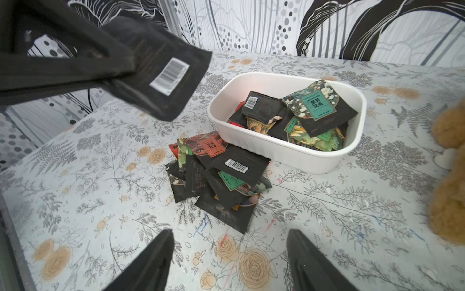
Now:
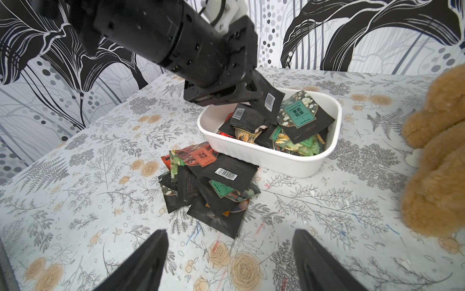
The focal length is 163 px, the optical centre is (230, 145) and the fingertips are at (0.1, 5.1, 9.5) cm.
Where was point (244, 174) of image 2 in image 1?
[255, 167]
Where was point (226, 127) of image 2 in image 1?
[237, 116]
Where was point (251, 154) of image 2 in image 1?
[264, 146]
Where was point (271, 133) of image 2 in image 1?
[285, 125]
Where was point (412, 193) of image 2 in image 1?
[445, 198]
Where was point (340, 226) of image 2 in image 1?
[359, 227]
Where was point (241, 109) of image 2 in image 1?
[253, 98]
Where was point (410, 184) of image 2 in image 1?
[442, 187]
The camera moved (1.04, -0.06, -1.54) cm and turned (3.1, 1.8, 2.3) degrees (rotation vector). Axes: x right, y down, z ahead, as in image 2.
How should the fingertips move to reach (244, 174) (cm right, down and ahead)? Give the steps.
Match in image 1: (255, 167)
Lens distortion: small
Without the rotation = (255, 167) rotated by (-3.1, -1.8, -2.3) degrees = (251, 175)
Shift in x = 251 − 244 = 7 px, too small to triangulate
Estimated depth ≈ 28.1 cm
Right of the camera ≈ 2.4 cm
Down from the camera ≈ 4.6 cm
Offset = (right, down, depth) − fingertips = (2.4, 4.6, 28.1) − (0.1, 5.1, 9.5) = (2.3, -0.5, 18.6) cm
Between the fingers? no
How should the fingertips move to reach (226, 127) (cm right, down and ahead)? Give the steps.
Match in image 1: (237, 116)
Lens distortion: small
Without the rotation = (237, 116) rotated by (-3.1, -1.8, -2.3) degrees = (231, 125)
Shift in x = 231 − 226 = 5 px, too small to triangulate
Estimated depth ≈ 32.4 cm
Right of the camera ≈ -0.7 cm
Down from the camera ≈ -3.3 cm
Offset = (right, down, depth) − fingertips = (-0.7, -3.3, 32.4) − (0.1, 5.1, 9.5) = (-0.8, -8.4, 22.9) cm
Between the fingers? no
